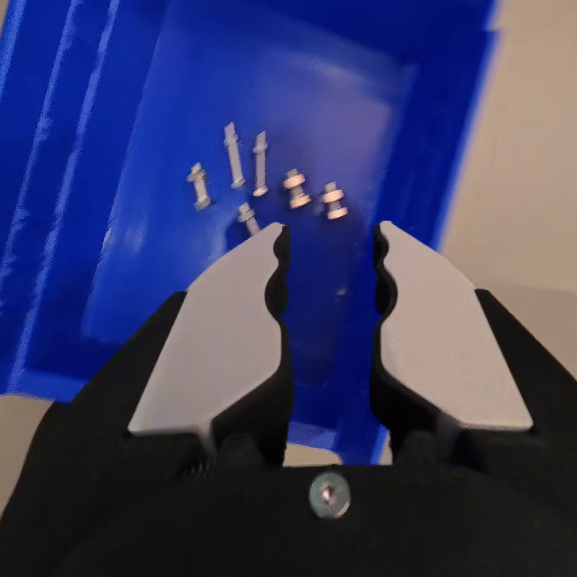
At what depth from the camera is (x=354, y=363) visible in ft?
0.798

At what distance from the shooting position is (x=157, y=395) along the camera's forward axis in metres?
0.075

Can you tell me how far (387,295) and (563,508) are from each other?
0.184 ft

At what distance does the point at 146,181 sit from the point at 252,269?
19.6cm

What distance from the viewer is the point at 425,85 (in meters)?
0.222

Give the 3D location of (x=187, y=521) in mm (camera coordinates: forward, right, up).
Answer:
(54, -13, -30)

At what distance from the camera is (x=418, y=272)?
0.097m

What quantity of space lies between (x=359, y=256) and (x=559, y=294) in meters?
0.180

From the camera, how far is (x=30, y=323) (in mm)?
230

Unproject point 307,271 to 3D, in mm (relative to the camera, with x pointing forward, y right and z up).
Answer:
(275, 17, 15)

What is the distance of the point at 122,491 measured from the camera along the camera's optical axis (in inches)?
2.44

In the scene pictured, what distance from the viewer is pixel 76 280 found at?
0.841 ft

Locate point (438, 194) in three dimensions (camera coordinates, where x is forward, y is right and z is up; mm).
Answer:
(175, 81, 51)

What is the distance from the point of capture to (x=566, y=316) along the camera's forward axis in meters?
0.283

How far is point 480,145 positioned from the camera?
0.846 ft

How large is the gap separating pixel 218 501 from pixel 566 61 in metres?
0.374
